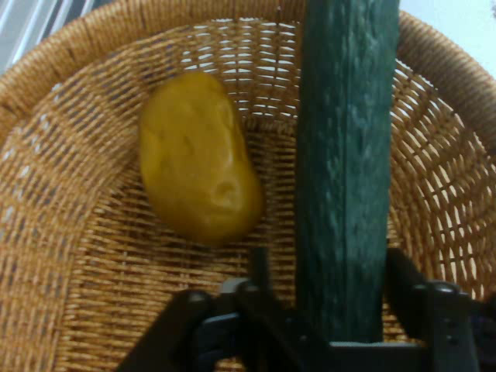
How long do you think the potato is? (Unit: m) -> I make the potato about 0.091 m.
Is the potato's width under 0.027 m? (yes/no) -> No.
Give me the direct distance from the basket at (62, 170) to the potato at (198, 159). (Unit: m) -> I'd say 0.086 m.
